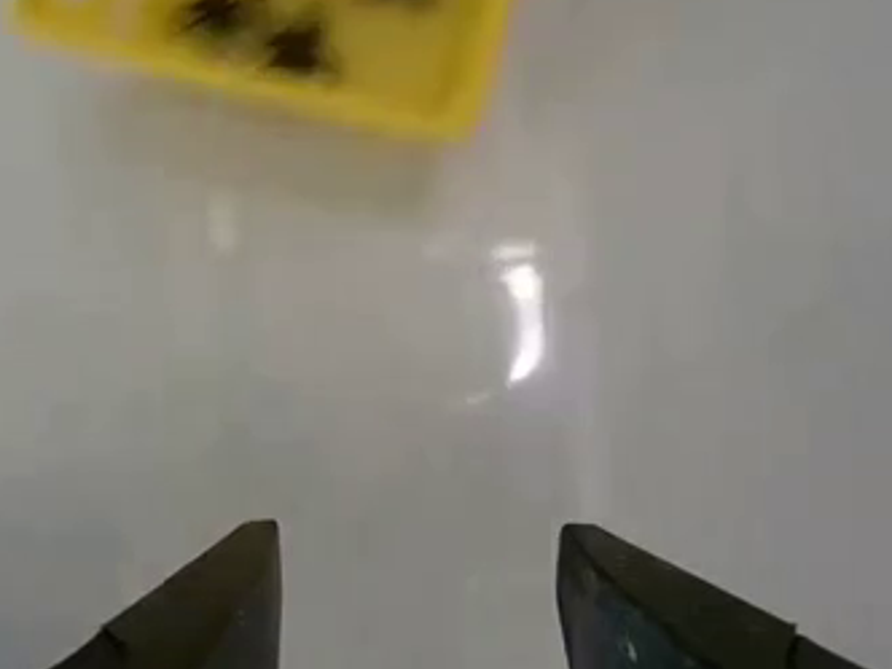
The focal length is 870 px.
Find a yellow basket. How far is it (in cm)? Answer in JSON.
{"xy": [326, 14], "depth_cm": 25.0}
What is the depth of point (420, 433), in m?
0.26
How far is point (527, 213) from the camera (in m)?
0.25
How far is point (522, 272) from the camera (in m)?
0.25
